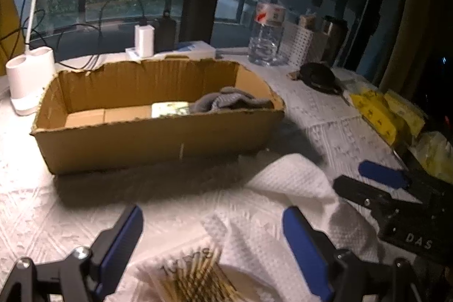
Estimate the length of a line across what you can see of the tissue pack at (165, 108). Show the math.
Real span: about 4.6 cm
Opposite edges: (151, 110), (188, 107)
Span in the image = sqrt((188 - 151)^2 + (110 - 107)^2) = 37 px
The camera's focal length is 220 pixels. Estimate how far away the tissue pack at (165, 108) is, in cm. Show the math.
Depth = focal length * real span / span in the image = 220 * 4.6 / 37 = 27.4 cm
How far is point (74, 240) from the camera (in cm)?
15.4
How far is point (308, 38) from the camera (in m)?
0.452
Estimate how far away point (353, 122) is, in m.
0.371
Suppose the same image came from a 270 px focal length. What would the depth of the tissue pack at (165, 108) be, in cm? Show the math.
Depth = focal length * real span / span in the image = 270 * 4.6 / 37 = 33.6 cm
